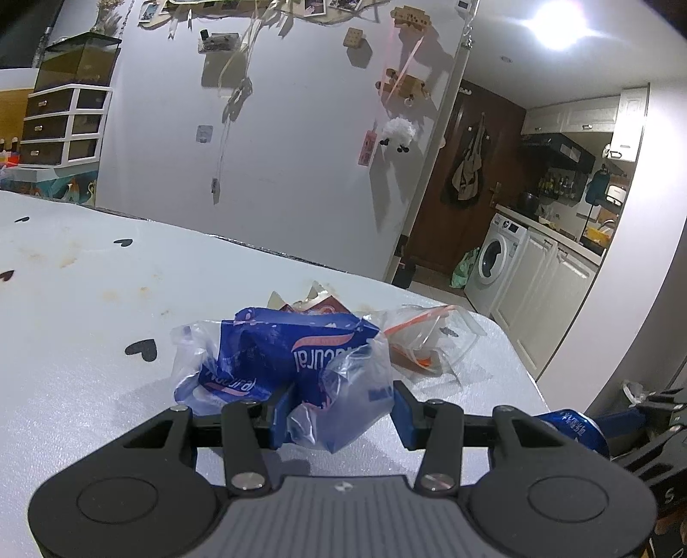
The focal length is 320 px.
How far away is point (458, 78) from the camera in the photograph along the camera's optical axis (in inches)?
27.95

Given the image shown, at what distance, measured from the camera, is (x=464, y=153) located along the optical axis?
2586 mm

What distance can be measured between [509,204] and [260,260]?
3047 mm

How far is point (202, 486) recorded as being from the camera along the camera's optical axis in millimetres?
56

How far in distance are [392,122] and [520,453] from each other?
0.865 m

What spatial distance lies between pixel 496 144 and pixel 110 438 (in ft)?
10.919

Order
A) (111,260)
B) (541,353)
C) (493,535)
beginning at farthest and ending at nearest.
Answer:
(541,353)
(111,260)
(493,535)

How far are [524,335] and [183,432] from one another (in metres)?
2.150

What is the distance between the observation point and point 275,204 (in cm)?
91.6

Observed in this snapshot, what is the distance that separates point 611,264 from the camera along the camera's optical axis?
3.713 ft

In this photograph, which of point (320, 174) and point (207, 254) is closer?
point (207, 254)

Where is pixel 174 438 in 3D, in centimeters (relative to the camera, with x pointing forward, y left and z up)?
(7.6, 4.7, -3.5)

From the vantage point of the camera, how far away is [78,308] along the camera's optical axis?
21.6cm

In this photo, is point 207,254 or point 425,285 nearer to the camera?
point 207,254

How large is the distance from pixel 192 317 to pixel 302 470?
0.549ft

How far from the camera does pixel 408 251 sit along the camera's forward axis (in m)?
3.060

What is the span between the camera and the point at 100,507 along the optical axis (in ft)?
0.134

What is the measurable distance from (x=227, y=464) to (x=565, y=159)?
293.1 centimetres

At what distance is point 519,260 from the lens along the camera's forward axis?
2090 millimetres

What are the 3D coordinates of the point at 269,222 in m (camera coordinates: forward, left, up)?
(0.945, 0.225, 0.279)

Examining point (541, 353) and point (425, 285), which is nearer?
point (541, 353)

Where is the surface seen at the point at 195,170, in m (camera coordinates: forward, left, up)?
(0.878, 0.471, 0.458)

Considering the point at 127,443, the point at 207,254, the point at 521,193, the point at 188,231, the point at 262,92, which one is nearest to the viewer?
the point at 127,443
